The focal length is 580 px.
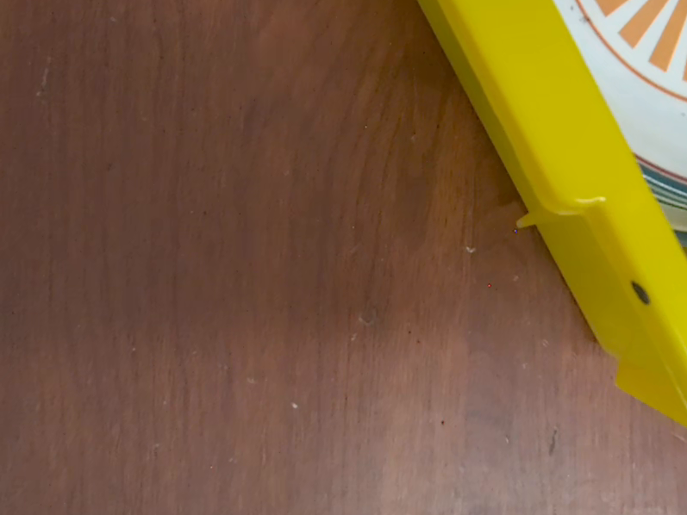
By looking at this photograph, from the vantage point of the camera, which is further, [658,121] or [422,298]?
[422,298]

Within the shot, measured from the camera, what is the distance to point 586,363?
0.212 meters

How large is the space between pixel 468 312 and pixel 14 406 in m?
0.151

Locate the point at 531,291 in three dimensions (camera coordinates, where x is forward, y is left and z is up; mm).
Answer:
(213, -72, -13)

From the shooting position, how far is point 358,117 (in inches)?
8.46

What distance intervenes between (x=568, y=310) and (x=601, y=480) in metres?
0.062

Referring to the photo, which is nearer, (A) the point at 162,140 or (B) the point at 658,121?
(B) the point at 658,121

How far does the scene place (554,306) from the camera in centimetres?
21.2

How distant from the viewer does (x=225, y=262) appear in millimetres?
216

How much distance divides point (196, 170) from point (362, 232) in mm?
61

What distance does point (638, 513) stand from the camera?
0.693 ft

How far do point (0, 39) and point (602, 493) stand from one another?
0.260 m

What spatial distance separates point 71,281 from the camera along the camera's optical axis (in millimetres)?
217

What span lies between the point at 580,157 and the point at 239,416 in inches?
5.78

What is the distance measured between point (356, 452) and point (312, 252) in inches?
2.68

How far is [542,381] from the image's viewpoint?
21.2cm

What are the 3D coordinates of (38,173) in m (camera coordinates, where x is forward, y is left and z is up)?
(0.217, 0.097, 0.027)

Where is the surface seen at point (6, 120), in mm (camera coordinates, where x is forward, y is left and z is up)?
(218, 107, 44)

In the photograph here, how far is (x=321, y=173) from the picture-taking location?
0.215 m

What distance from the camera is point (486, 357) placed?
0.699ft
